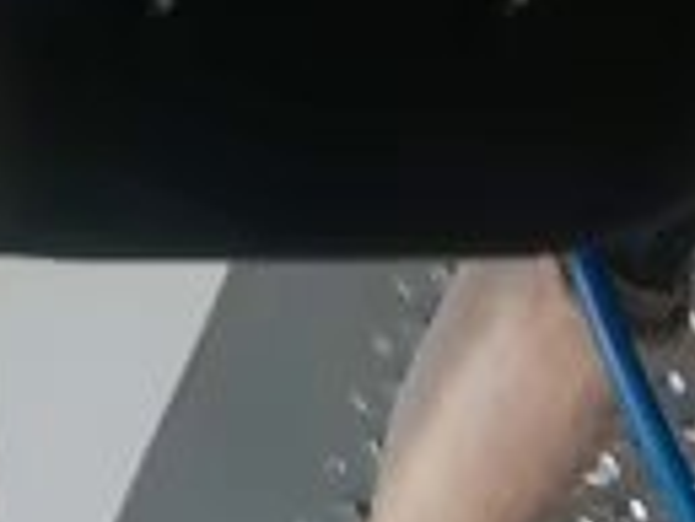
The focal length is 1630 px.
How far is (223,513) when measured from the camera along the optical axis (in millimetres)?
422

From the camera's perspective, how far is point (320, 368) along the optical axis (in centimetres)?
44.8

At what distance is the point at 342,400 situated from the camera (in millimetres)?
442

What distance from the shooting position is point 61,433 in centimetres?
108.1

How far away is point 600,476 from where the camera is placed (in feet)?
1.421

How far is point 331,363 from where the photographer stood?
0.449 metres
